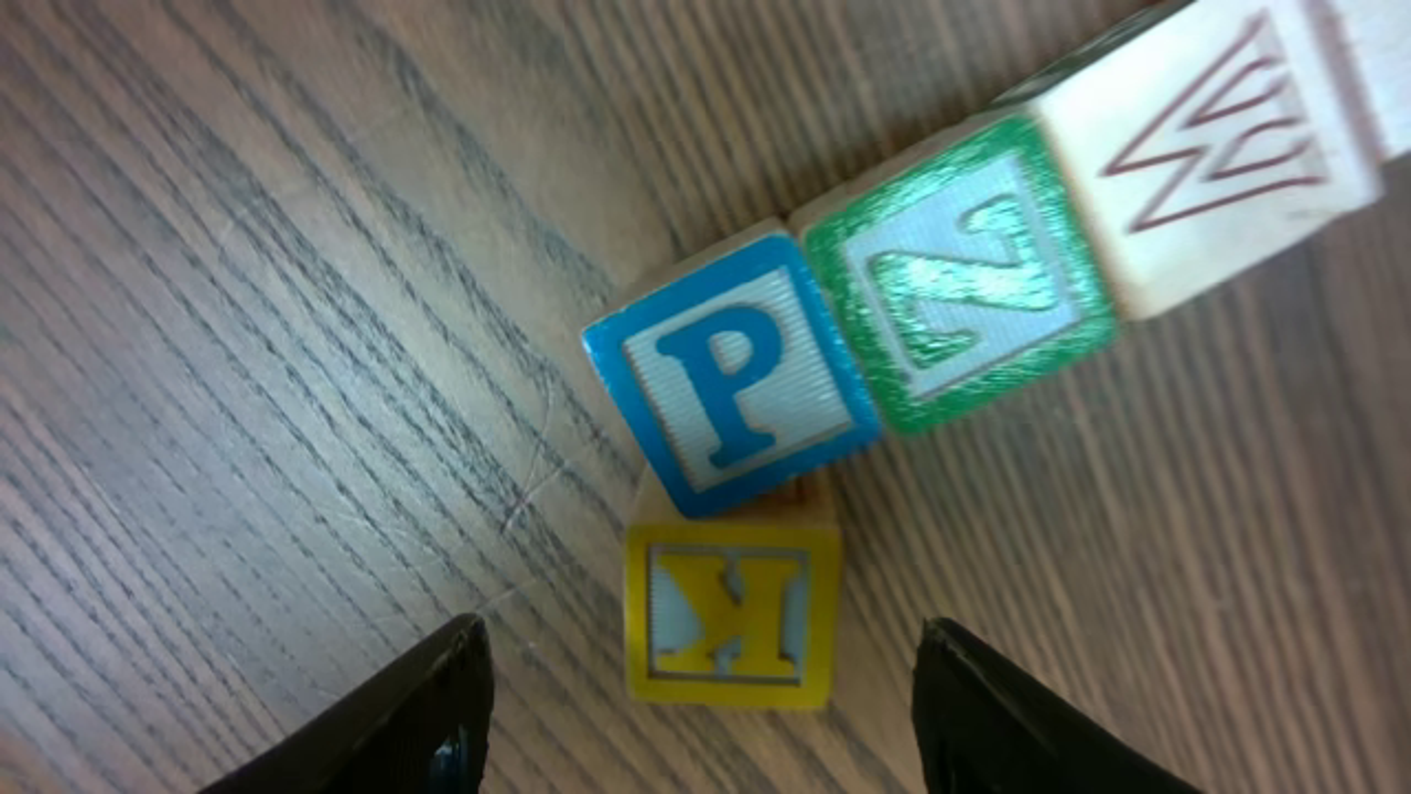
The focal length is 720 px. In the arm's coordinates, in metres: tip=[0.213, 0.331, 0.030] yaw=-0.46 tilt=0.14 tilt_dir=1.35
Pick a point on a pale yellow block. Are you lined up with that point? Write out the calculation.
Pale yellow block: at (733, 574)
Going straight down, the gripper lands at: (699, 626)
Gap right in the image ≈ 0.005 m
Gap up in the image ≈ 0.009 m
Image right, in the arm's axes = (cos(yaw), sin(yaw)) = (cos(-0.46), sin(-0.46)) = (0.896, -0.444)
Image up, in the arm's axes = (-sin(yaw), cos(yaw)) = (0.444, 0.896)
Move = gap right · image right + gap up · image up = 0.005 · (0.896, -0.444) + 0.009 · (0.444, 0.896) = (0.008, 0.006) m
Goal = tip + move = (0.213, 0.331) + (0.008, 0.006) = (0.221, 0.337) m
Length of the move = √(0.008² + 0.006²) = 0.010 m
Lined up (within 0.02 m)? 0.010 < 0.02, so yes
